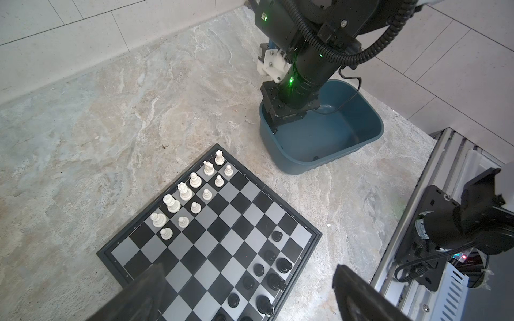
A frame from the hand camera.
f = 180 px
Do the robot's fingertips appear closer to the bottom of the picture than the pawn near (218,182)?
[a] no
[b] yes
[b] yes
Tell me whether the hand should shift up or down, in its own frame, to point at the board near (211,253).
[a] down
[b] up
[a] down
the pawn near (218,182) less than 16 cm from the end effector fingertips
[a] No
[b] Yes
[a] No
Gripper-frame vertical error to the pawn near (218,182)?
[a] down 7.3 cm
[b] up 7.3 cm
[a] down 7.3 cm
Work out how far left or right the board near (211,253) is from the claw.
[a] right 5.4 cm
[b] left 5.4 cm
[b] left 5.4 cm
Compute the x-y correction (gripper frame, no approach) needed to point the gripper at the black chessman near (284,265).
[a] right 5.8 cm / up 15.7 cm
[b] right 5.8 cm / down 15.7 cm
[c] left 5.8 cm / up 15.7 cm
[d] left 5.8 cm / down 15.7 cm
[b] right 5.8 cm / down 15.7 cm
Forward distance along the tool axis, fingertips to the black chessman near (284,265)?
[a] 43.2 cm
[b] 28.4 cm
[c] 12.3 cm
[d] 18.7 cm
[c] 12.3 cm
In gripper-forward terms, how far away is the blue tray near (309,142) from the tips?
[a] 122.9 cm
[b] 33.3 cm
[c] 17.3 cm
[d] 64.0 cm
[b] 33.3 cm
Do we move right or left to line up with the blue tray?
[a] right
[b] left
[a] right
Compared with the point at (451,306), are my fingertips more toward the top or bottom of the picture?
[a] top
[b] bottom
[a] top
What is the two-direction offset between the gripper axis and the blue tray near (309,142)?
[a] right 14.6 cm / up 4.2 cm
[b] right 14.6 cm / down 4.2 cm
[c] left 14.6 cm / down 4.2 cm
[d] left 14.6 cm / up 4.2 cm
[b] right 14.6 cm / down 4.2 cm
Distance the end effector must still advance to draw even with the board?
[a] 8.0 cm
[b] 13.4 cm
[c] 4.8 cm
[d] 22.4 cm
[b] 13.4 cm
